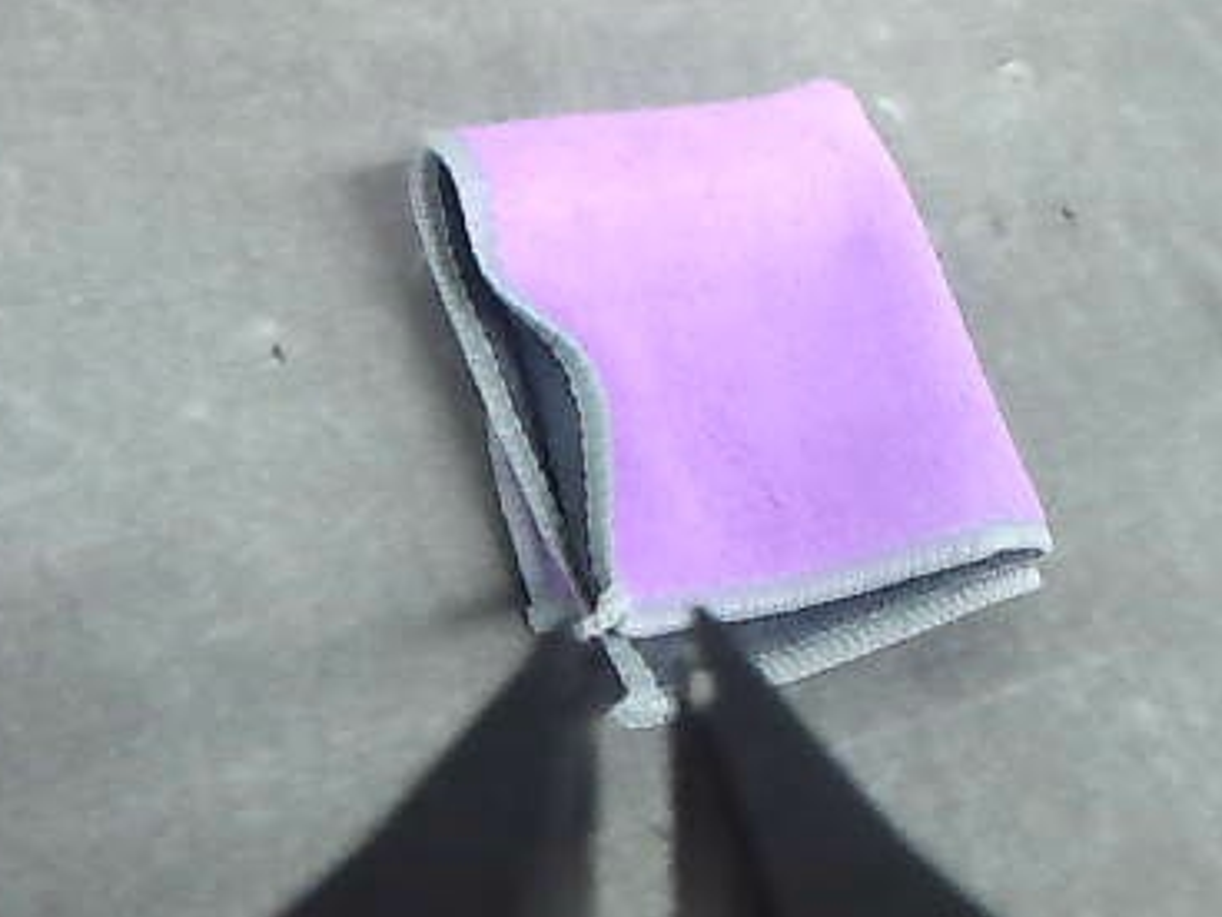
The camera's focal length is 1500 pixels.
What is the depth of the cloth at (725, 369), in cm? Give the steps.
Physical size ≈ 12.5 cm
Edge pixels: (644, 109), (818, 668)
Size in pixels = √((818 - 644)² + (668 - 109)²) = 585 px
Depth = focal length × physical size / size in pixels = 1500 × 12.5 / 585 = 32.1 cm
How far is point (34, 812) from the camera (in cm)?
25.6
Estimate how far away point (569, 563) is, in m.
0.300
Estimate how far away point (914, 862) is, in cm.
8.9
